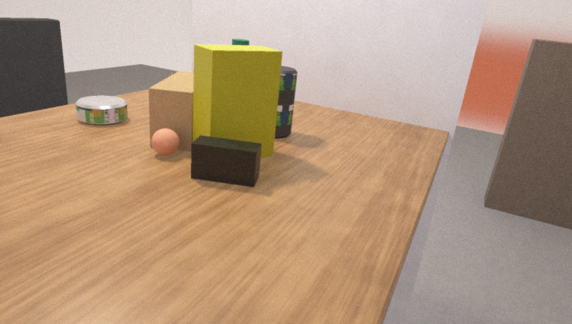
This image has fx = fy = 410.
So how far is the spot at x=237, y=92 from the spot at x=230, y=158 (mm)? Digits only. 103
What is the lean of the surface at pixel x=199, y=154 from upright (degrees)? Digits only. 0
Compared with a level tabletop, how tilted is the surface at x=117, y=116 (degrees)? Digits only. 90
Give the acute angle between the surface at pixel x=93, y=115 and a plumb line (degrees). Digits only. 0
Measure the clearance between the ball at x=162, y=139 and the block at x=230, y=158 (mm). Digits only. 53
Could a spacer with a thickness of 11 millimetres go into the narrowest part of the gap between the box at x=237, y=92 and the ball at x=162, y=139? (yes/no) yes
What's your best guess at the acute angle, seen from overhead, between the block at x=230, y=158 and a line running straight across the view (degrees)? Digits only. 7
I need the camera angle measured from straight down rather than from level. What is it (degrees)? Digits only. 69
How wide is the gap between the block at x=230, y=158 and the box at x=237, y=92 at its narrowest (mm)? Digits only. 10
